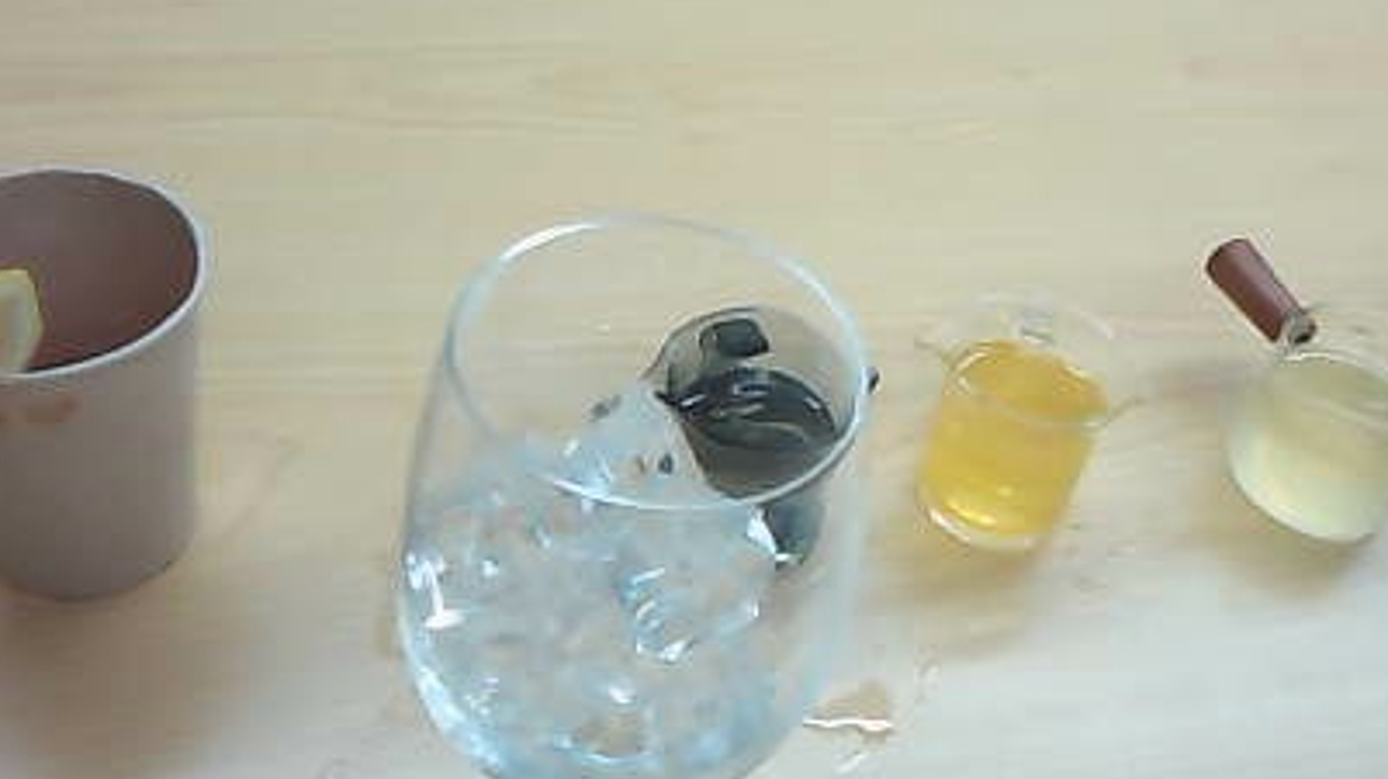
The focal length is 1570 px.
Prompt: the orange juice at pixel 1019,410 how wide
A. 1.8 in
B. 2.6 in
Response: A

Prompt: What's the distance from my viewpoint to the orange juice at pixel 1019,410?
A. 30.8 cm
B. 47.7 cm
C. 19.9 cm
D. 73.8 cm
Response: B

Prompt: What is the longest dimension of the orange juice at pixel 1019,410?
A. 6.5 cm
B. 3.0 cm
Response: A

